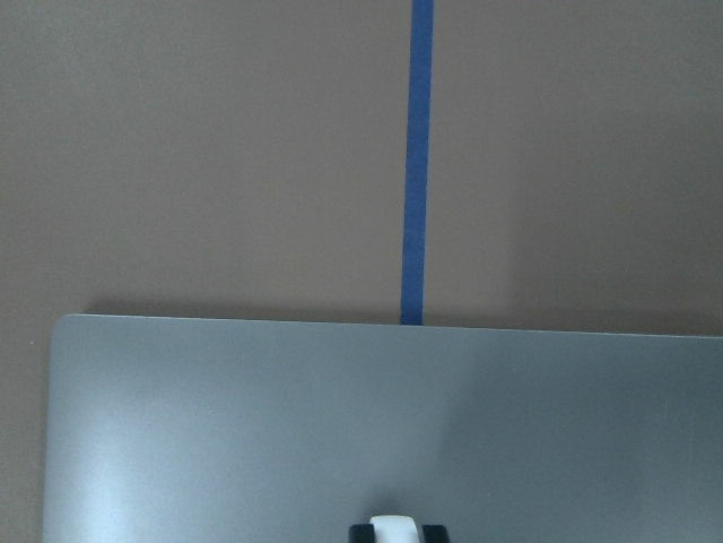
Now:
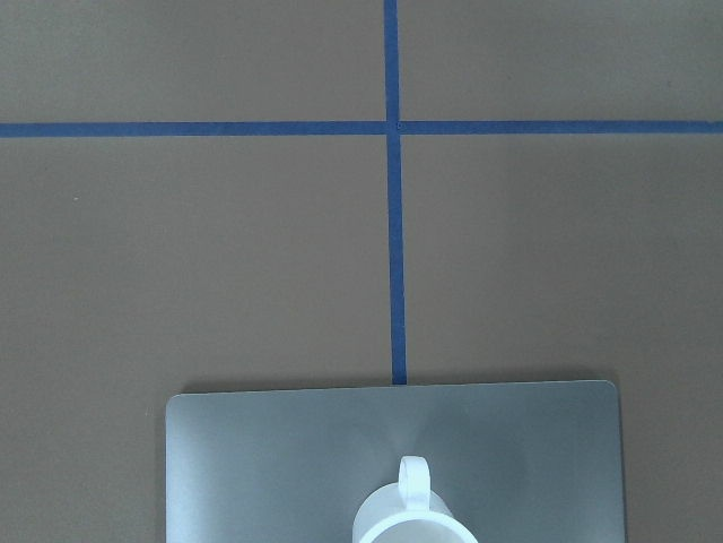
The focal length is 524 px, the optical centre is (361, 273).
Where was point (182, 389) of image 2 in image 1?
[82, 310]
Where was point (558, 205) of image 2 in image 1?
[678, 58]
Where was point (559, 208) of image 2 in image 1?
[680, 64]
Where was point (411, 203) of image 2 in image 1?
[445, 45]
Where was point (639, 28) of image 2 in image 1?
out of view
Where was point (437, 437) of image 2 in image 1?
[465, 407]
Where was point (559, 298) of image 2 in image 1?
[672, 204]
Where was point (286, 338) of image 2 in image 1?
[241, 243]
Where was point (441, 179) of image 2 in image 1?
[494, 10]
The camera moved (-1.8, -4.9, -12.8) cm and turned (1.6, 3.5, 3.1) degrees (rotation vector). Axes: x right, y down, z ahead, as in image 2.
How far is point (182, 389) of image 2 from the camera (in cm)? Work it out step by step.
Match in image 1: (82, 310)
Lens distortion: small
With the camera's turn undone = (82, 310) rotated by (-1.6, -3.5, -3.1) degrees = (42, 343)
Parallax in x = 42 - 182 = -140 px
Pixels from centre = 42 - 361 = -319 px
Depth = (focal length × move right - pixels from centre × move ahead) / parallax = (524 × (-1.8) - (-319) × (-12.8)) / (-140) = (-943.2 - 4083.2) / (-140) = -5026.4 / (-140) = 35.9 cm
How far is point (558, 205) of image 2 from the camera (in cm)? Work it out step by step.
Match in image 1: (678, 58)
Lens distortion: small
With the camera's turn undone = (678, 58) rotated by (-1.6, -3.5, -3.1) degrees = (622, 66)
Parallax in y = 66 - 205 = -139 px
Pixels from centre = 66 - 273 = -207 px
Depth = (focal length × move down - pixels from centre × move ahead) / parallax = (524 × (-4.9) - (-207) × (-12.8)) / (-139) = (-2567.6 - 2649.6) / (-139) = -5217.2 / (-139) = 37.5 cm
